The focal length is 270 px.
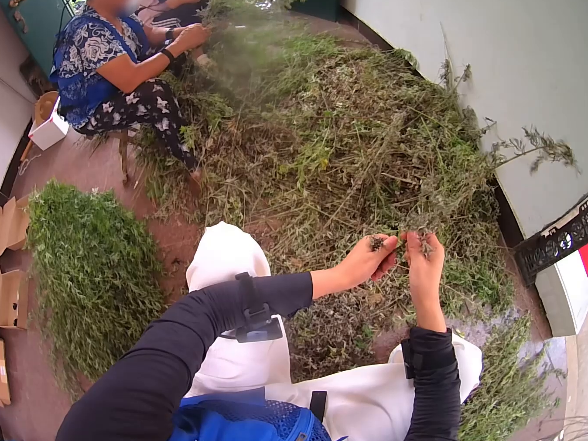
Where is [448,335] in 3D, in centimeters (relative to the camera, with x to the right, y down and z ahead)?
(22.1, 15.7, 30.4)

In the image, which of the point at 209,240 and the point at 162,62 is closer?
the point at 209,240

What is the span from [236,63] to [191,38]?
668 mm

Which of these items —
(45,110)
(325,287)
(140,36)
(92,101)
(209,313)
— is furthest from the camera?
(45,110)

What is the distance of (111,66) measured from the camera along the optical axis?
0.634m

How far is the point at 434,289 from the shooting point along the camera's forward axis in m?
0.330

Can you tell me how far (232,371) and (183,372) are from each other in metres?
0.196

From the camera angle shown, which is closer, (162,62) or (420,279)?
(420,279)

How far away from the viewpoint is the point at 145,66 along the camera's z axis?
69.4 cm

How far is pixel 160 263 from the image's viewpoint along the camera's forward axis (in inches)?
36.68

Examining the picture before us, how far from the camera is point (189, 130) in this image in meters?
0.862

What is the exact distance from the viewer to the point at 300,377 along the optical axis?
0.696m

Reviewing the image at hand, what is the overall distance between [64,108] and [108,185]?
20.13 inches

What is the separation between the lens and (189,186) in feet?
3.541

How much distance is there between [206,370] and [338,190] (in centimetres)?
75.1

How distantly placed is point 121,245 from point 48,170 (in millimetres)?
1283

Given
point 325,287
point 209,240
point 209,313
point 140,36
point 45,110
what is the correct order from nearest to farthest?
point 209,313
point 325,287
point 209,240
point 140,36
point 45,110

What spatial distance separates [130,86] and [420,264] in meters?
0.967

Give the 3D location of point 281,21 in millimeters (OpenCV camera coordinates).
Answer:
(-43, -1647, 1774)

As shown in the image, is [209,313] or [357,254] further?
[357,254]

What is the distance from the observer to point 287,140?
1.105 m

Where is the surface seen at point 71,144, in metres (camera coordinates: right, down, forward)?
(-1.541, -0.547, 1.343)

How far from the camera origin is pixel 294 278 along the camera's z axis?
1.237ft
